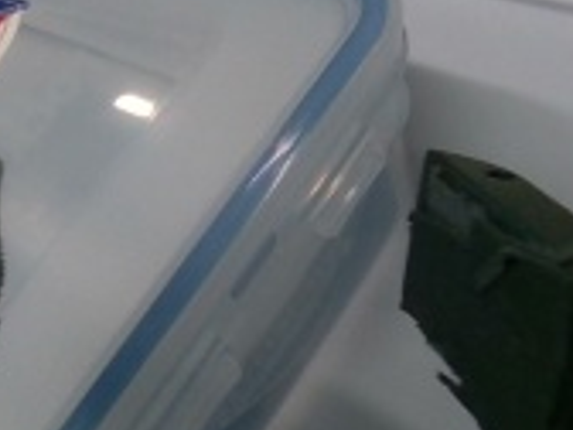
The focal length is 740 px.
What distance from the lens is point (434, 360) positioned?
169mm

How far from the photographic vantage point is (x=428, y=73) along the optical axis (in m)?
0.207

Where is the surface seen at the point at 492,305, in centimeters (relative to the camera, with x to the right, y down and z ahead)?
(2.1, 0.9, 8.6)

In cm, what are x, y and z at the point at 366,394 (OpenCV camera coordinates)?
(1.6, 3.8, 16.8)

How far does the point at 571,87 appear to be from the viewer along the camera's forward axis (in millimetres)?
195

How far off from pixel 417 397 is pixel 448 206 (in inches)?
3.24

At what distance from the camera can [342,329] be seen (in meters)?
0.177

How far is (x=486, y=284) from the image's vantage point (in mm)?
86

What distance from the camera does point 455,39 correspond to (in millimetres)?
210

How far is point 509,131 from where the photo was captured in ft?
0.630

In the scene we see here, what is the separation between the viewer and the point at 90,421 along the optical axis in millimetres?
94

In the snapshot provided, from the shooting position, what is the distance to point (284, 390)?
171mm

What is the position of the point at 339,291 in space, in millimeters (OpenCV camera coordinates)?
(11, 17, 175)
